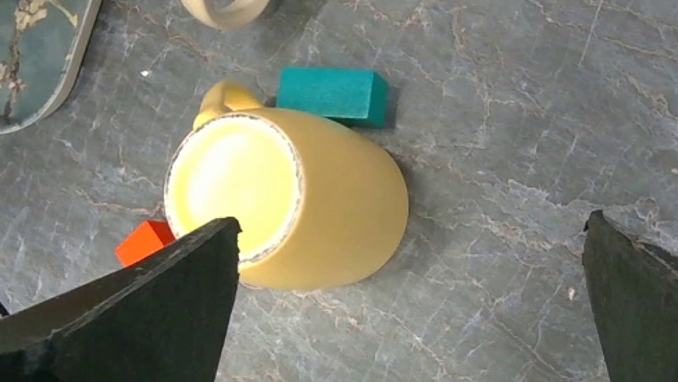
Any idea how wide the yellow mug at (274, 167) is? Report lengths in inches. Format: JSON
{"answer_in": 2.6}

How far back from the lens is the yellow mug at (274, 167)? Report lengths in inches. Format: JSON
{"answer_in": 8.4}

